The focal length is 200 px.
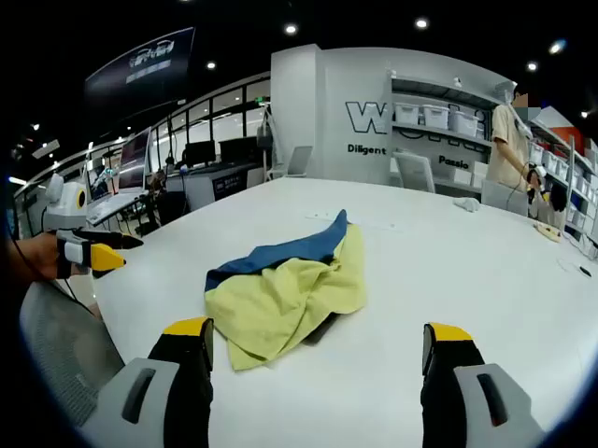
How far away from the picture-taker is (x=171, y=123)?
3.94 m

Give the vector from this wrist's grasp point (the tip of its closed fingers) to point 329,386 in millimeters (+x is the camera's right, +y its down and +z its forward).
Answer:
(9, 105, 31)

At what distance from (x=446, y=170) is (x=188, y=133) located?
5.63 meters

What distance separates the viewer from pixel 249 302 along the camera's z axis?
0.25 m

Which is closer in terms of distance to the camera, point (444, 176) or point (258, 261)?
point (258, 261)

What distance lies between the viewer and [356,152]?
2.51m

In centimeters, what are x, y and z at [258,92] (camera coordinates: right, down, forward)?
(-99.3, -273.1, 302.0)

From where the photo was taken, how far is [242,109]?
3.26m

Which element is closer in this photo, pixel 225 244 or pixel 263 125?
pixel 225 244

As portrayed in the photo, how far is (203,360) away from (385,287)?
29.3 centimetres

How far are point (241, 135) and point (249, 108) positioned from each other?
599mm

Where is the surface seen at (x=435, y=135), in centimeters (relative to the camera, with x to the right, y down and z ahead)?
(167.3, -129.7, 198.6)

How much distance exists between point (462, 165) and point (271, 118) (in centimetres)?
271.9

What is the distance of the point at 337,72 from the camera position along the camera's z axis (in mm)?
2077

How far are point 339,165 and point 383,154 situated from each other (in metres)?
0.65

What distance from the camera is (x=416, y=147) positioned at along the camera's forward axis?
7.103 ft

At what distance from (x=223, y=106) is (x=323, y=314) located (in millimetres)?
4648

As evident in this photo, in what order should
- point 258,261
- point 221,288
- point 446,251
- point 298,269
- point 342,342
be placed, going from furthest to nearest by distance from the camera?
1. point 446,251
2. point 258,261
3. point 298,269
4. point 221,288
5. point 342,342

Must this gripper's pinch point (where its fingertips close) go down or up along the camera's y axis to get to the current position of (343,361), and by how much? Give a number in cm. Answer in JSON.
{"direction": "down", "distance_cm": 9.1}

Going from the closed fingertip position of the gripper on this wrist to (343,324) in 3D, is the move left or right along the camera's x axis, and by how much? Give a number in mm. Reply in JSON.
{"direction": "right", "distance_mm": 33}

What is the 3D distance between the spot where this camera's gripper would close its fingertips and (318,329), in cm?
12.6

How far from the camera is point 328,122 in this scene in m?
2.45

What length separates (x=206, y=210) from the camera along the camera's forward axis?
0.69 m

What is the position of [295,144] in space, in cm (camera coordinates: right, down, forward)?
(-18.7, -121.1, 247.7)

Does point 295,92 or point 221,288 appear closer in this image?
point 221,288

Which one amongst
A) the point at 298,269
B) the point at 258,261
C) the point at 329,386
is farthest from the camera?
the point at 258,261

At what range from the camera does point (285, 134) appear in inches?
97.01
